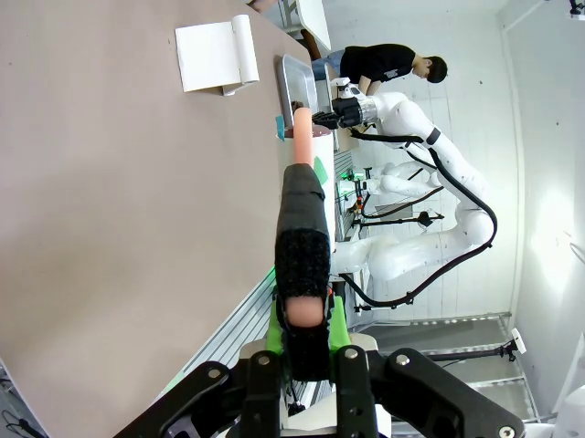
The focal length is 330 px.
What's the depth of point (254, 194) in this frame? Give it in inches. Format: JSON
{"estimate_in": 25.0}
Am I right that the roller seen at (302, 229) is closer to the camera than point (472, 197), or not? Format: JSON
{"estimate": true}
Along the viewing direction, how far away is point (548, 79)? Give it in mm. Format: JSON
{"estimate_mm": 2161}
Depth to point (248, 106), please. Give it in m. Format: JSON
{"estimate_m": 0.626}
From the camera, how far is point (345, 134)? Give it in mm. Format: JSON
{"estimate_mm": 2637}
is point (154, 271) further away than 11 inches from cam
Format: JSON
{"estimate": true}
